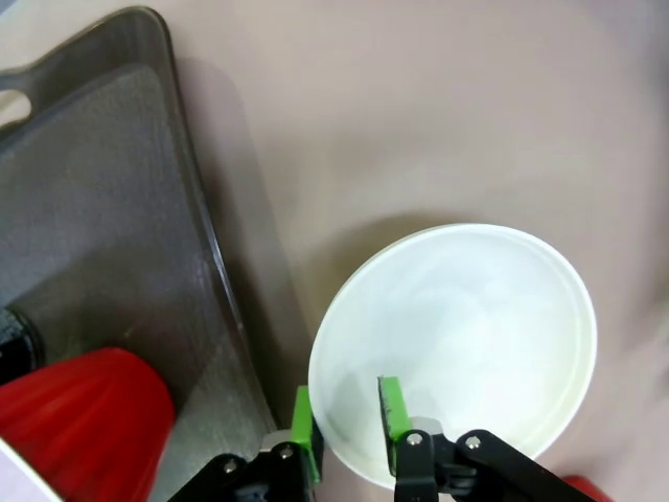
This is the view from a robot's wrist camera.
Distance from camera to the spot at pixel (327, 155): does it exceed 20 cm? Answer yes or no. no
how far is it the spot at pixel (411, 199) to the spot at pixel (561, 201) approx. 8.4 cm
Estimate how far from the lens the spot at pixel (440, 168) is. approx. 16.2 cm
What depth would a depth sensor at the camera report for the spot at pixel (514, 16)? approx. 14.9 cm
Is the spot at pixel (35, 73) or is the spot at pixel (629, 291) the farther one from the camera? the spot at pixel (629, 291)
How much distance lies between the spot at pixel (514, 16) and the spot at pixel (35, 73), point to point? approx. 25.0 cm
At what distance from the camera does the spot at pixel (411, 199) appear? approx. 16.5 cm
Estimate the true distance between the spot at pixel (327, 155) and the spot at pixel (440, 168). approx. 5.1 cm
